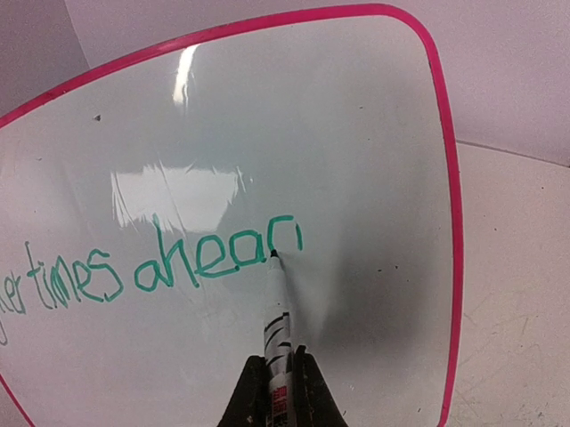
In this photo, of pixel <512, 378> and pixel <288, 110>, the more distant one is pixel <512, 378>.
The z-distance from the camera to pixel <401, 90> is 11.8 centimetres.
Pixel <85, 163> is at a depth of 12.5 centimetres.
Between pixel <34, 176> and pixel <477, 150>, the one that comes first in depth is pixel <34, 176>.
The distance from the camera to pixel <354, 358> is 14.5 centimetres.
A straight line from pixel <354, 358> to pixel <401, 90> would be 13.2 centimetres long.
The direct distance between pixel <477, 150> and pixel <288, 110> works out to 44.4 centimetres.
